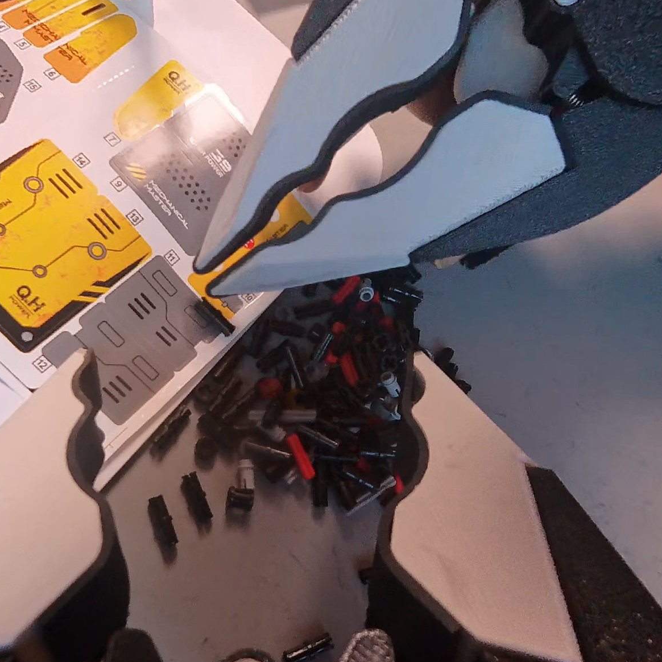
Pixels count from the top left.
Q1. Give me the depth of the surface at (371, 54). Round it. Tell me briefly.
A1. The depth of the surface at (371, 54) is 13 cm.

Q2. How far from the camera would you say the surface at (157, 435) is? Round it. Use a full sentence.
A2. Relative to the camera, the surface at (157, 435) sits at a depth of 14 cm.

Q3. What's the distance from my viewpoint to the surface at (466, 385)? Round it. Use a full sentence.
A3. The surface at (466, 385) lies at roughly 19 cm from the camera.

Q4. Say which is nearer to the lens: the surface at (535, 637) or the surface at (209, 424). Use a full sentence.
A4. Comparing how far the surface at (535, 637) and the surface at (209, 424) are from the camera, the nearer is the surface at (535, 637).

Q5. So which is further, the surface at (559, 133) or the surface at (457, 607)? Use a full sentence.
A5. Of the two, the surface at (559, 133) and the surface at (457, 607), the farther is the surface at (559, 133).

Q6. Report the point-to-point distance between the surface at (157, 435) and the surface at (457, 607). Round it. Use a full sentence.
A6. Going straight from the surface at (157, 435) to the surface at (457, 607) covers 11 cm.

